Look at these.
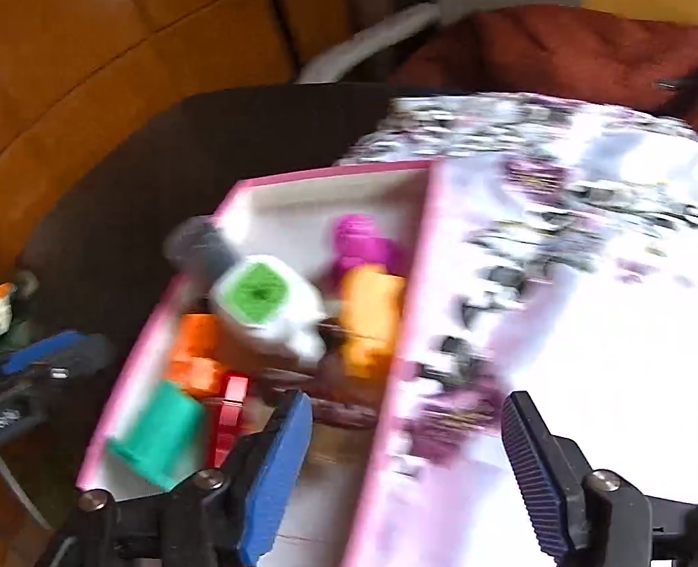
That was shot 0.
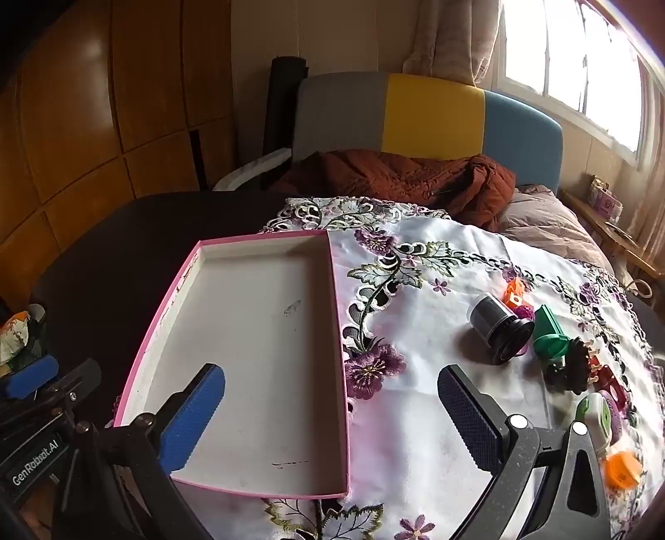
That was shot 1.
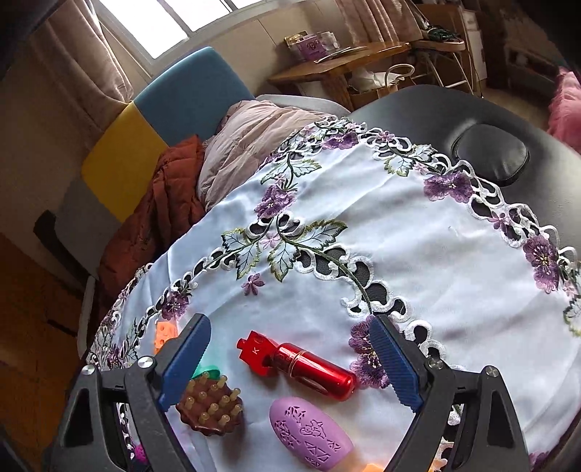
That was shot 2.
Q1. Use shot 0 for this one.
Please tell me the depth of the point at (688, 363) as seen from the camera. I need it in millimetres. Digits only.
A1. 168

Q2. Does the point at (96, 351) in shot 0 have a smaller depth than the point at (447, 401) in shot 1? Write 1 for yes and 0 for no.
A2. 0

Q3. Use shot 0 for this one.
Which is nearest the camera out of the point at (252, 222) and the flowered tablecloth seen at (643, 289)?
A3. flowered tablecloth seen at (643, 289)

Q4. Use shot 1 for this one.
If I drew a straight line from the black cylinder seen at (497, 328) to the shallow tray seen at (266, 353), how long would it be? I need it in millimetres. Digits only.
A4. 217

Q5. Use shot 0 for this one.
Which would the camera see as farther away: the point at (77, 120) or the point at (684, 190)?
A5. point at (77, 120)

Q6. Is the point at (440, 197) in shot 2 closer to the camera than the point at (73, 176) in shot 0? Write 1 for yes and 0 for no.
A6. 1

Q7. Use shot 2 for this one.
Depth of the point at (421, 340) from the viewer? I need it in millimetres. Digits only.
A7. 138

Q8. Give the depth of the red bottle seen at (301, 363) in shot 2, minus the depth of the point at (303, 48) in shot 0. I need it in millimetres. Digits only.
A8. -1005

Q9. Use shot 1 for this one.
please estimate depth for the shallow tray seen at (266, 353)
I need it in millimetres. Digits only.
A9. 223

